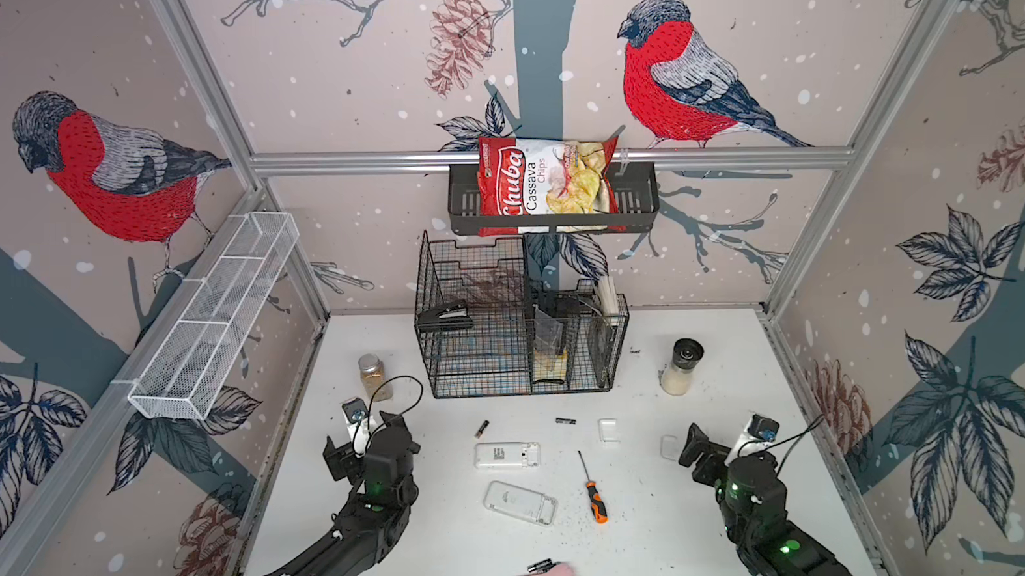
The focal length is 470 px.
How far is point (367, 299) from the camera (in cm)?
124.1
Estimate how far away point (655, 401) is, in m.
1.061
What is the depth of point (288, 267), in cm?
113.1
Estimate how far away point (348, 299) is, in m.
1.249
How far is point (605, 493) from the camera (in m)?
0.920
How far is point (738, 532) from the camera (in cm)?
65.4
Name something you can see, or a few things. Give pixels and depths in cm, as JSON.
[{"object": "black gold battery in remote", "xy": [543, 566], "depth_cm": 82.2}, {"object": "black wire basket", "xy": [478, 327], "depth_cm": 88.7}, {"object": "black lid shaker jar", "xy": [686, 353], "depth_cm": 99.2}, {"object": "black stapler in basket", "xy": [446, 317], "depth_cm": 91.1}]
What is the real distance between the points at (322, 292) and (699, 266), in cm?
96.9
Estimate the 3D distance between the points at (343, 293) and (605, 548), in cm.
88.4
